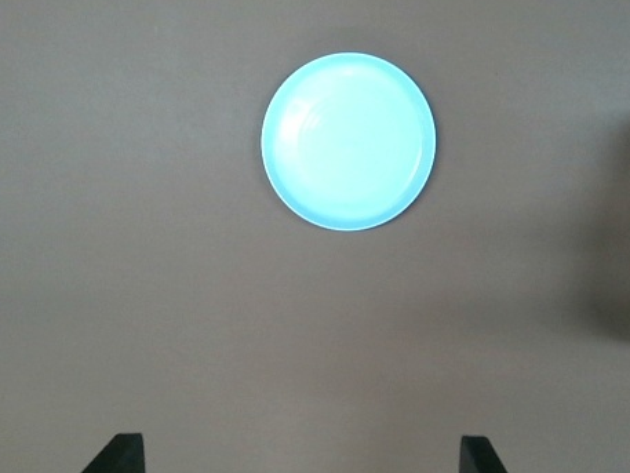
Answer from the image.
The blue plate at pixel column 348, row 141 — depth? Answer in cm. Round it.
57 centimetres.
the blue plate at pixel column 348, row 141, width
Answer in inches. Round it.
7 inches.
